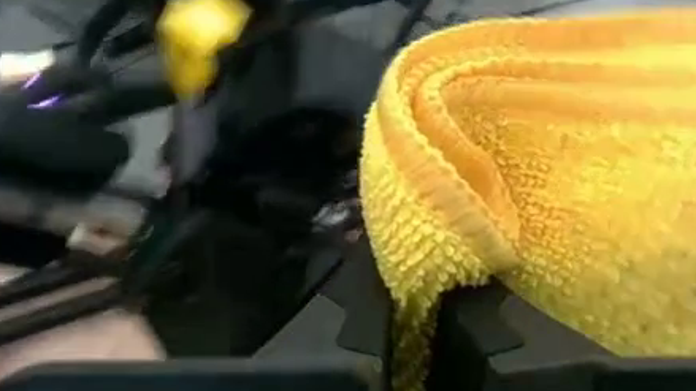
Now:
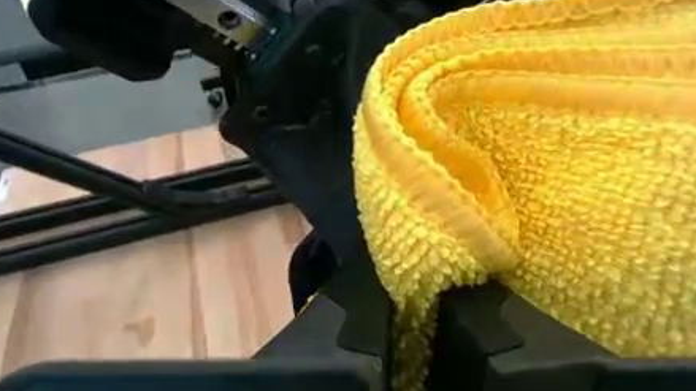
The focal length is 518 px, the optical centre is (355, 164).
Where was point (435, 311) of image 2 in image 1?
on the gripper
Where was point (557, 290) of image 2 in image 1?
moved
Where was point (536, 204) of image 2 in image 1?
moved
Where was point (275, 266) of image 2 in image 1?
hidden
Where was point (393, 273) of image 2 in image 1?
on the gripper
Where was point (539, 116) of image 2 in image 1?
moved
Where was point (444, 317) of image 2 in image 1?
on the gripper
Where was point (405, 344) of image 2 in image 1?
on the gripper
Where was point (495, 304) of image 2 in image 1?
on the gripper
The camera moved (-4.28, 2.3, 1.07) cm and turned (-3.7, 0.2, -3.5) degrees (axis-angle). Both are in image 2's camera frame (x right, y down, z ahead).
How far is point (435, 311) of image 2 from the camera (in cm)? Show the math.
Match in image 1: it moves with the camera, so can't triangulate
Estimated depth ≈ 7.5 cm
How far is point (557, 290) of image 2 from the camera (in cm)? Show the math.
Match in image 1: it moved, so can't triangulate
Estimated depth ≈ 8.2 cm
